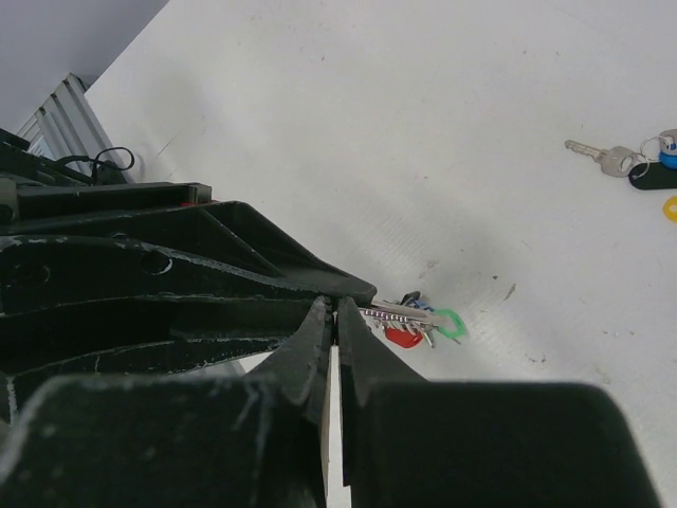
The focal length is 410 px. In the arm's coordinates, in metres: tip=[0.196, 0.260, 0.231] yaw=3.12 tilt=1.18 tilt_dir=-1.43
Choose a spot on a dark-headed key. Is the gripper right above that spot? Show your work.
Dark-headed key: pixel (647, 178)
Going straight down, the gripper lands at: (431, 342)
Gap right in the picture ~ 0.169 m
Gap up in the picture ~ 0.119 m
Picture right, in the arm's axes = (cos(yaw), sin(yaw)) = (cos(3.12), sin(3.12)) = (-1.000, 0.022)
Picture up, in the arm's axes = (-sin(yaw), cos(yaw)) = (-0.022, -1.000)
Move = gap right * picture right + gap up * picture up = 0.169 * (-1.000, 0.022) + 0.119 * (-0.022, -1.000) = (-0.172, -0.115) m
Goal = tip + move = (0.196, 0.260) + (-0.172, -0.115) = (0.024, 0.145) m
Distance to move = sqrt((-0.172)**2 + (-0.115)**2) = 0.207 m
Lined up (within 0.02 m)? 0.207 >= 0.02, so no
